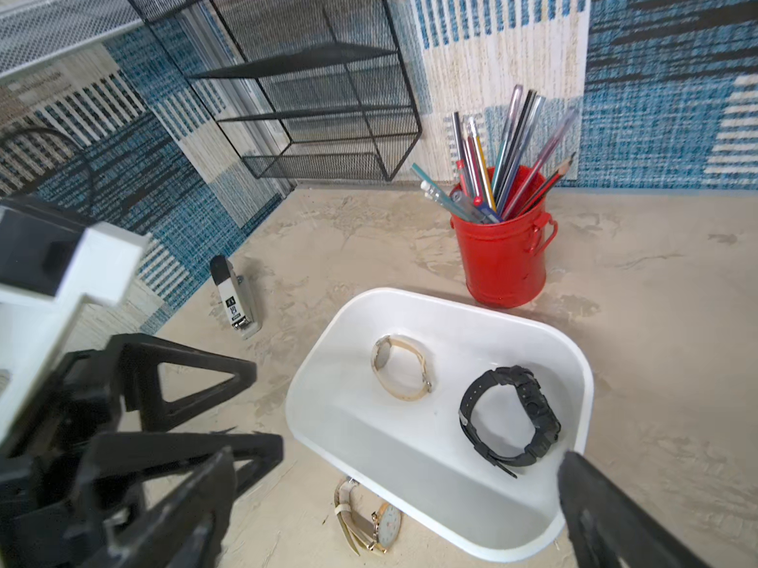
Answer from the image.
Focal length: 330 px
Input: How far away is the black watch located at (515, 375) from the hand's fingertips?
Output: 21.4 cm
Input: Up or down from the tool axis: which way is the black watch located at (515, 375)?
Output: down
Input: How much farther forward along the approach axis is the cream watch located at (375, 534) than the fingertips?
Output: 9.9 cm
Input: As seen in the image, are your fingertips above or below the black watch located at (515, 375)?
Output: below
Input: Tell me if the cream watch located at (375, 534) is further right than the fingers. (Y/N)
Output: N
